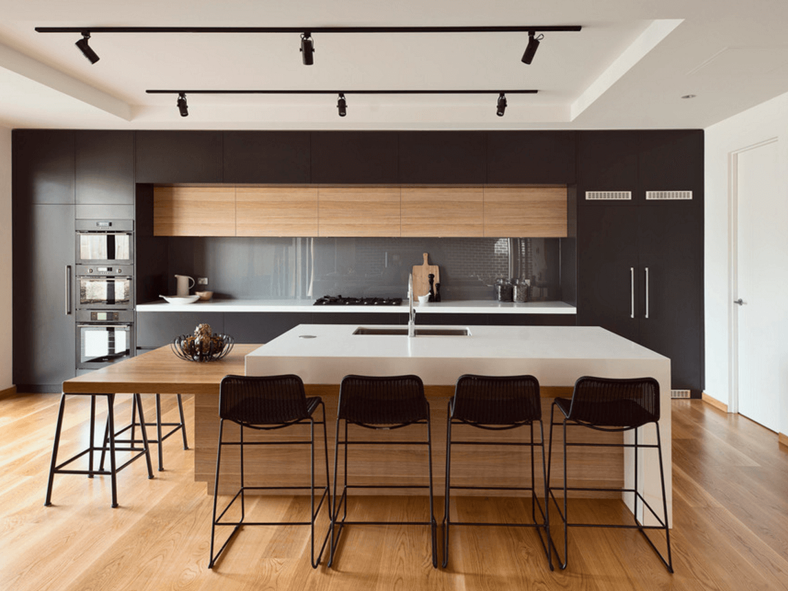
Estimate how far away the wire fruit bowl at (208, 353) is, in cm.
349.0
